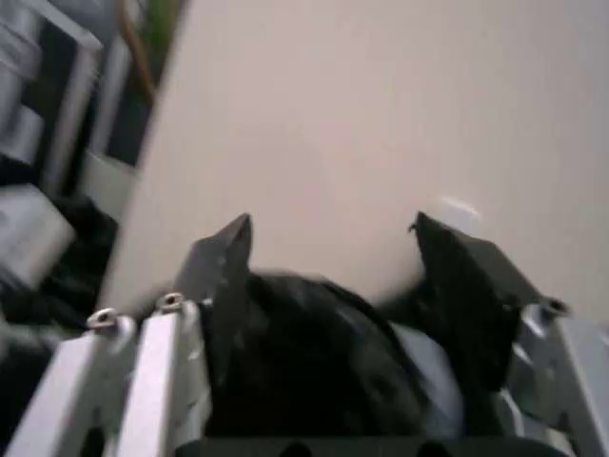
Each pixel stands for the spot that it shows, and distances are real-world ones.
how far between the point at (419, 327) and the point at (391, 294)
roughly 7.1 centimetres
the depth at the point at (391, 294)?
roughly 44.9 centimetres
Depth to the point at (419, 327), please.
roughly 38.3 centimetres
